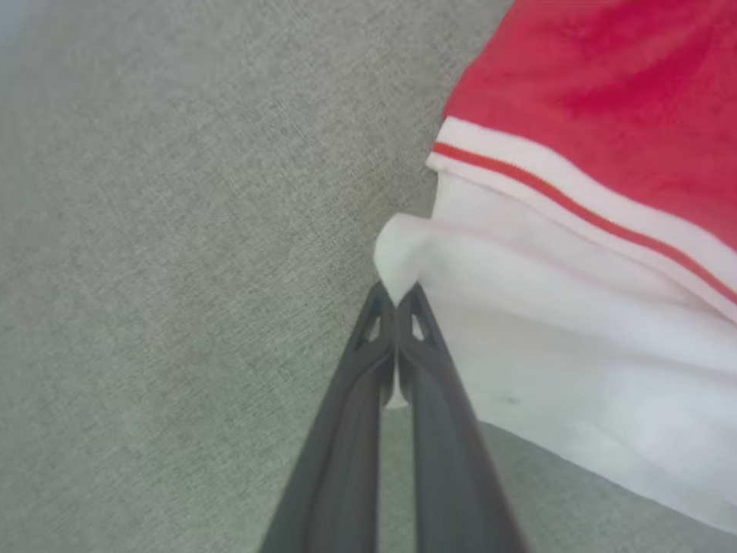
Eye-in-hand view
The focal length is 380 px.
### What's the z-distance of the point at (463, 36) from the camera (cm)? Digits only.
12.7

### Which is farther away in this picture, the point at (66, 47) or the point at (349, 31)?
point at (66, 47)

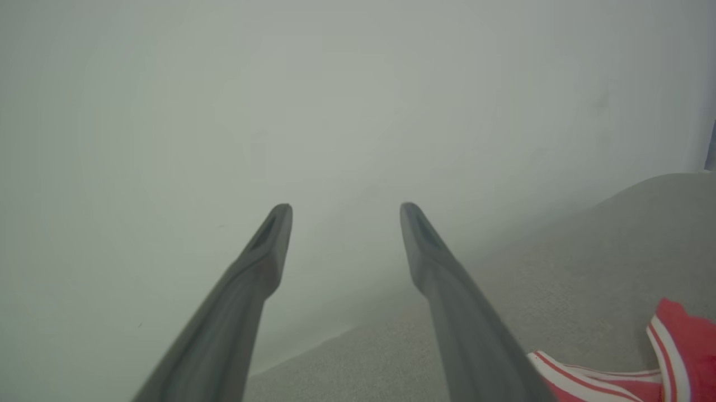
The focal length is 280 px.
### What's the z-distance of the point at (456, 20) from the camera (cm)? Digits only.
43.7

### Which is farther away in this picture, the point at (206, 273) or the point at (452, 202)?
point at (452, 202)

